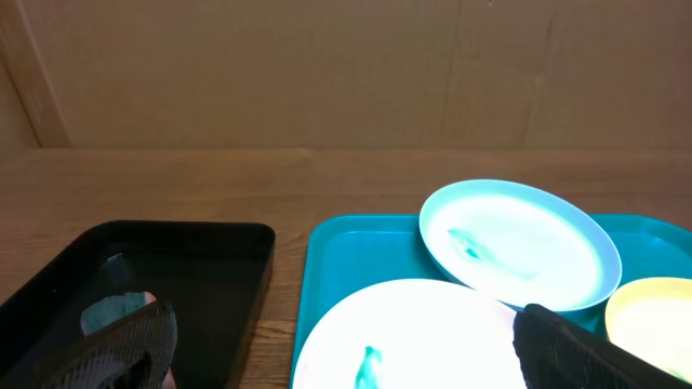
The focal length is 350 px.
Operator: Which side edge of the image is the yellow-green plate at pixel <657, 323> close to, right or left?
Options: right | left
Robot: right
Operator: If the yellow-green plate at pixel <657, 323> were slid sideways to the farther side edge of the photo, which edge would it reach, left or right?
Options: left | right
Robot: left
